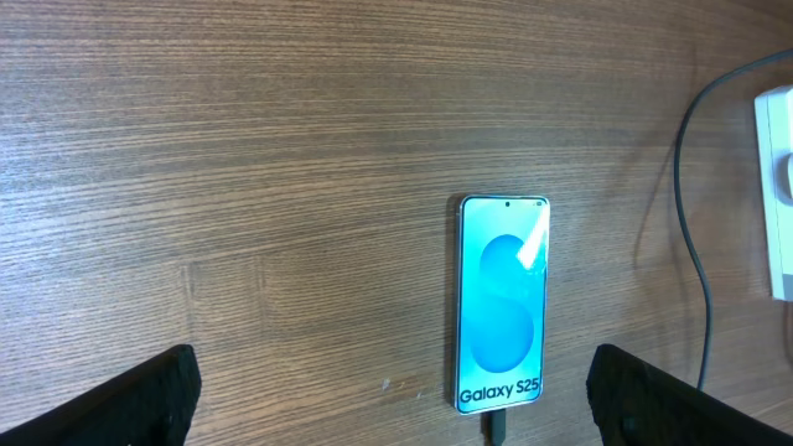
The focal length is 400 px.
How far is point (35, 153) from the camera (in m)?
0.18
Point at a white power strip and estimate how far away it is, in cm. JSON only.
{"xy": [775, 100], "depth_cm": 35.5}
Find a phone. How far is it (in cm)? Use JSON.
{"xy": [504, 222], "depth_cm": 26.7}
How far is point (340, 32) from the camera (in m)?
0.23
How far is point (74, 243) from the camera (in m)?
0.19
